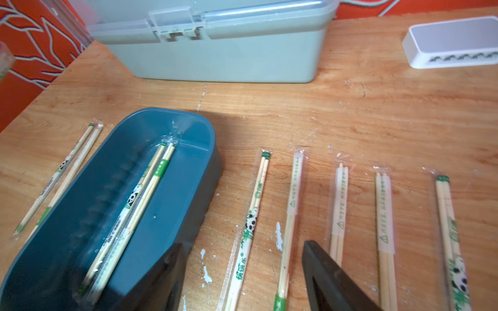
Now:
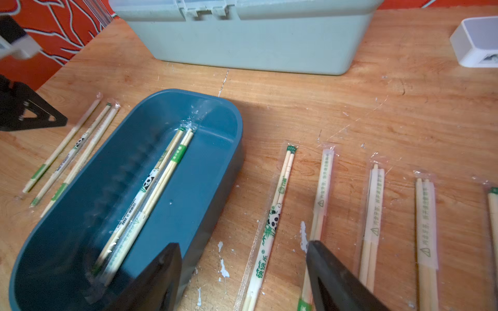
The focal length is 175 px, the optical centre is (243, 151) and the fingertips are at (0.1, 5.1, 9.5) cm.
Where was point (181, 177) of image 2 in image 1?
[164, 191]
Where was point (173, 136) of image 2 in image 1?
[155, 152]
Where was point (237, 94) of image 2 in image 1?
[215, 106]
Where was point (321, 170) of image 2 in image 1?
[292, 172]
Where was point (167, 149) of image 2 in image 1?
[150, 165]
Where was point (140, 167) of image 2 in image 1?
[124, 185]
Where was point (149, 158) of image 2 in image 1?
[132, 175]
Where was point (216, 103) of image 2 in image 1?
[190, 118]
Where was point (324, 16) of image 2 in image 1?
[284, 33]
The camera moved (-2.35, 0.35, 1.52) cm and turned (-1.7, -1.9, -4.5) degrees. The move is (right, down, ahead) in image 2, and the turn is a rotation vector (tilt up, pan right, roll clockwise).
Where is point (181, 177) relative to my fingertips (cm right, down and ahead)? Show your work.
Same point in image 1: (164, 191)
Lens distortion: small
Without the rotation = (164, 191) rotated by (1.7, 1.9, 4.5) degrees = (169, 179)
Disparity in x = 169 - 181 = -12 px
Pixels from centre = 169 - 243 = -74 px
Depth = (focal length * move right - pixels from centre * move ahead) / disparity = (175 * (-2.35) - (-74) * 1.52) / (-12) = (-411.25 - (-112.48)) / (-12) = -298.77 / (-12) = 24.9 cm
Right of the camera ≈ -8.9 cm
Down from the camera ≈ 3.5 cm
Offset = (right, down, depth) - fingertips = (-8.9, 3.5, 24.9) - (0.1, 5.1, 9.5) = (-9.0, -1.6, 15.4) cm
Between the fingers? no
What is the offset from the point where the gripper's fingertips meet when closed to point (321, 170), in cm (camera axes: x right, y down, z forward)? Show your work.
Same point in image 1: (292, 172)
Lens distortion: small
Without the rotation = (292, 172) rotated by (1.7, 1.9, 4.5) degrees = (297, 171)
Disparity in x = 297 - 321 = -24 px
Pixels from centre = 297 - 243 = 54 px
Depth = (focal length * move right - pixels from centre * move ahead) / disparity = (175 * (-2.35) - 54 * 1.52) / (-24) = (-411.25 - 82.08) / (-24) = -493.33 / (-24) = 20.6 cm
Right of the camera ≈ 9.1 cm
Down from the camera ≈ 2.0 cm
Offset = (right, down, depth) - fingertips = (9.1, 2.0, 20.6) - (0.1, 5.1, 9.5) = (9.0, -3.1, 11.1) cm
Between the fingers? no
